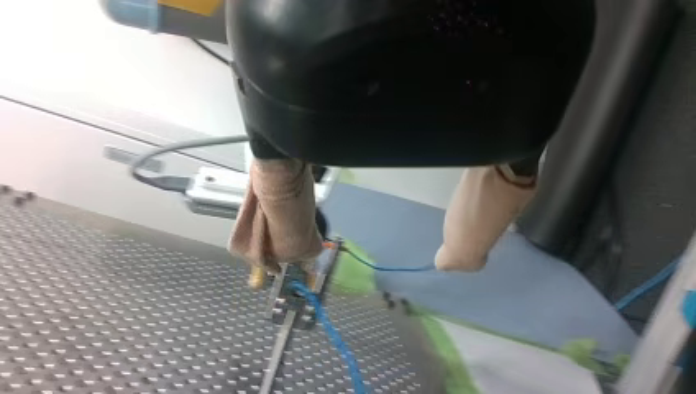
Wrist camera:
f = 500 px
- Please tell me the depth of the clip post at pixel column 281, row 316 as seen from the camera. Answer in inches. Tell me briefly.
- Close to 12.4 inches.
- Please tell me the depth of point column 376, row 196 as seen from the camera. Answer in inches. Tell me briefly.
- Close to 48.4 inches.
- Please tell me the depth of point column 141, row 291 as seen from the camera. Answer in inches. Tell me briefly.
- Close to 20.1 inches.
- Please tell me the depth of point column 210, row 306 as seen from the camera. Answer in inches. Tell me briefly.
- Close to 20.9 inches.
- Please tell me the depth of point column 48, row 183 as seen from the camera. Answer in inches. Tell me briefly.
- Close to 41.6 inches.
